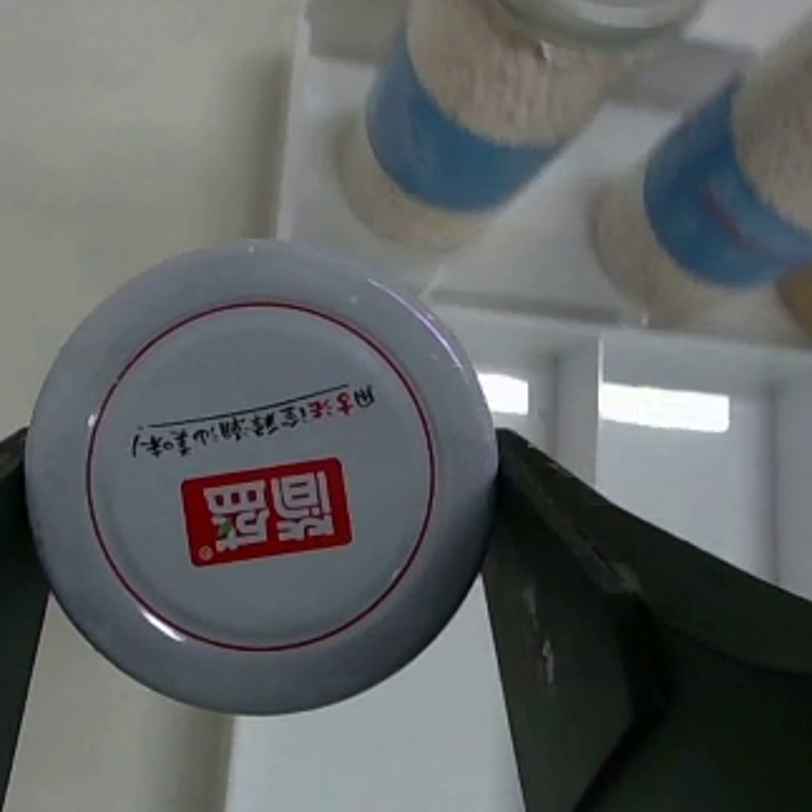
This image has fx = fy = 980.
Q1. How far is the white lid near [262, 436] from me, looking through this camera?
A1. 12.5 cm

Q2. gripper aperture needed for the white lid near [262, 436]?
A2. 5.9 cm

